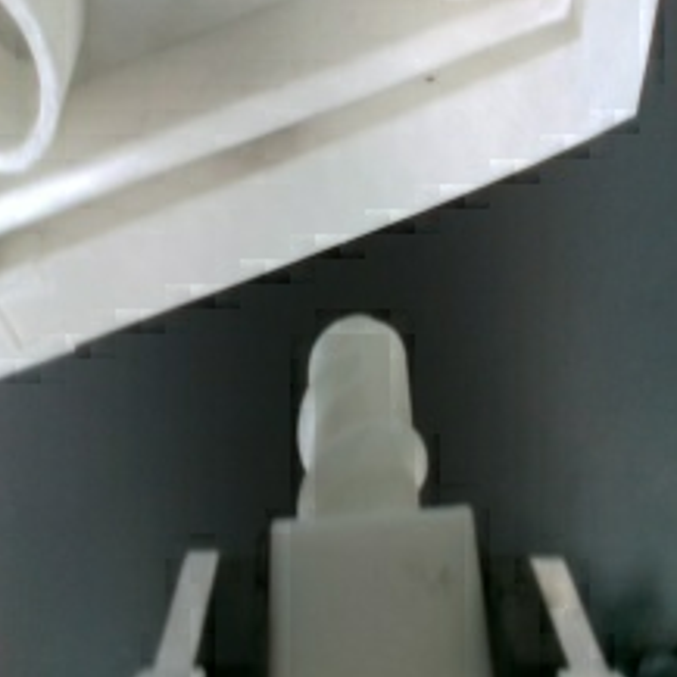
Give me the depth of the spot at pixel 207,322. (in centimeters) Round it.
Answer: Approx. 19 cm
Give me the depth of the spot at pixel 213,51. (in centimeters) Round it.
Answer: Approx. 14 cm
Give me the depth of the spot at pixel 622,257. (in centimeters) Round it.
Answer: Approx. 20 cm
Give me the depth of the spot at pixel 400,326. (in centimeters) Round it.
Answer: Approx. 21 cm
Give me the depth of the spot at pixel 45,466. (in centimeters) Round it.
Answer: Approx. 22 cm
